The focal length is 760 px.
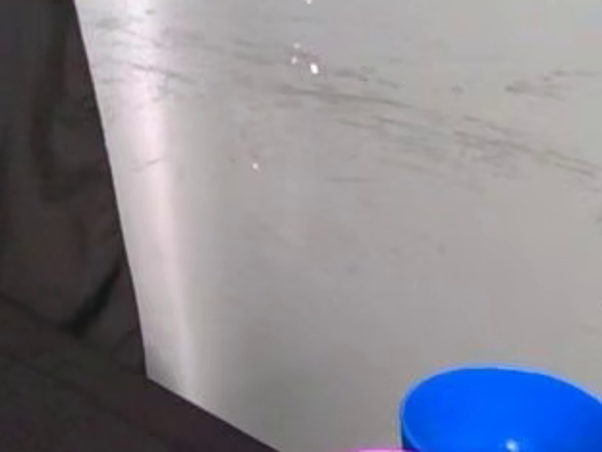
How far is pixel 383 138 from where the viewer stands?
2.322ft

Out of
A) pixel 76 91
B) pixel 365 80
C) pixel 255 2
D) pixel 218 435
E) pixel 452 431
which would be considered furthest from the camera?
pixel 76 91

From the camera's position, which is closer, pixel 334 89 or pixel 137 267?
pixel 334 89

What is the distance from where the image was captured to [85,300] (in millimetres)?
889

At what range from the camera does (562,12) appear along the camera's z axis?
0.564 meters

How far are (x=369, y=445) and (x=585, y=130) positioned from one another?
432 mm

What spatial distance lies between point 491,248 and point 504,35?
173mm

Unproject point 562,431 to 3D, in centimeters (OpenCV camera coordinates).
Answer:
(8.1, 6.4, 22.8)

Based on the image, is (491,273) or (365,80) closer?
(491,273)

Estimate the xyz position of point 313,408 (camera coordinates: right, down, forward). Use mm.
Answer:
(15, 216, 882)

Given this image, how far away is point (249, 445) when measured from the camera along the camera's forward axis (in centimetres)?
48.4

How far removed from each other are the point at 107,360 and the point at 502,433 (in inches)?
16.16

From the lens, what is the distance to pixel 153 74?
0.928m

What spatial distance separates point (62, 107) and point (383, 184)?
0.361 meters

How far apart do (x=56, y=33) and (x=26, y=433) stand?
0.464m

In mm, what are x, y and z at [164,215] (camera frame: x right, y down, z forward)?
(-174, -12, 992)

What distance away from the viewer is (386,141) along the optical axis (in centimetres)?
70.7

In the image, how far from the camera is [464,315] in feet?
2.265

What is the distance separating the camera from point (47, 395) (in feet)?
1.768

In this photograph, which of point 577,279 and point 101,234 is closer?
point 577,279

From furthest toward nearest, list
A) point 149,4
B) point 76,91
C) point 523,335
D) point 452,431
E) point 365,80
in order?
point 149,4 > point 76,91 > point 365,80 > point 523,335 > point 452,431

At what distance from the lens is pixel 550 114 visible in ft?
1.925

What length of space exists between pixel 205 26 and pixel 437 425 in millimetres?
688
